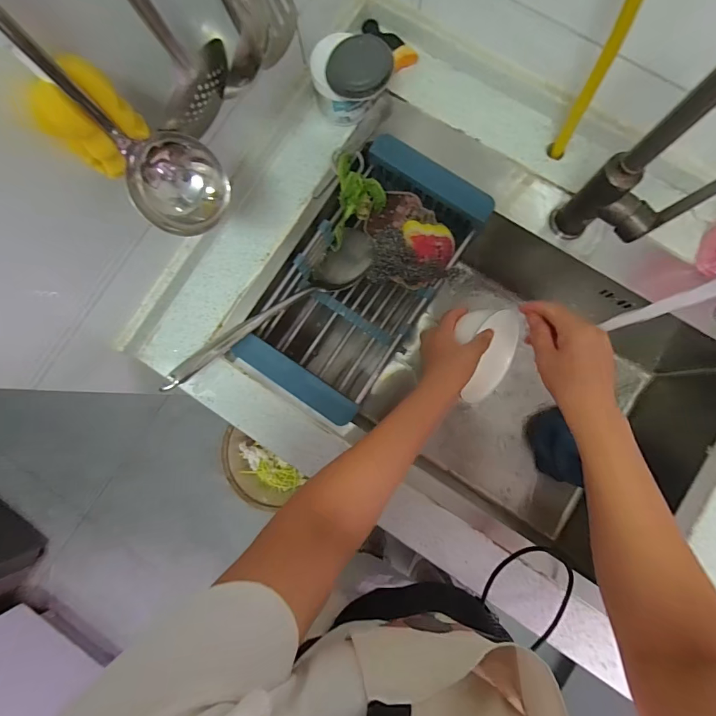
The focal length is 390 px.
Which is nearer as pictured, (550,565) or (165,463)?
(550,565)

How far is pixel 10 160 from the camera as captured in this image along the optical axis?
447 millimetres

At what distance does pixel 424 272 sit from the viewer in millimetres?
540

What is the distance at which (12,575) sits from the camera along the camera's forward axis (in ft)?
3.976

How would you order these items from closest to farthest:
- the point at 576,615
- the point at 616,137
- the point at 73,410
the point at 576,615
the point at 616,137
the point at 73,410

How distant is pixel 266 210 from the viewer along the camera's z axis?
1.822 feet

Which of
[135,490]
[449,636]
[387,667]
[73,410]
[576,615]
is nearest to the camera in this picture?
[387,667]

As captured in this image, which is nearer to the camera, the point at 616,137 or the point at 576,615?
the point at 576,615

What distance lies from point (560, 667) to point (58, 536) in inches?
59.17

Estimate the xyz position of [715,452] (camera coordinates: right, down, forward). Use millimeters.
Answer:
(450, 119, 495)

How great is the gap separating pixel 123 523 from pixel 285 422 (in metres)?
1.227

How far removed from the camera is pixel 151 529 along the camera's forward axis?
1.439 meters

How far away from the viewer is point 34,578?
4.127ft

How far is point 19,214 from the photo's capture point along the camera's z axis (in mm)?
463

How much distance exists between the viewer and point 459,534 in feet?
1.640

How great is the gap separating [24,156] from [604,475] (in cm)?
70.9

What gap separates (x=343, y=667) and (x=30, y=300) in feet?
1.736

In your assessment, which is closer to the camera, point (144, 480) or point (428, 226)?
point (428, 226)

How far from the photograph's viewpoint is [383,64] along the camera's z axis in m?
0.471

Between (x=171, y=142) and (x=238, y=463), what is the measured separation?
870mm

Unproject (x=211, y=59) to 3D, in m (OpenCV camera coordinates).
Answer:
(-0.127, -0.258, 0.339)

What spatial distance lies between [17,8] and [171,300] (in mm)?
337

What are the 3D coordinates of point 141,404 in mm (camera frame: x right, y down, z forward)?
(-750, 163, 1359)
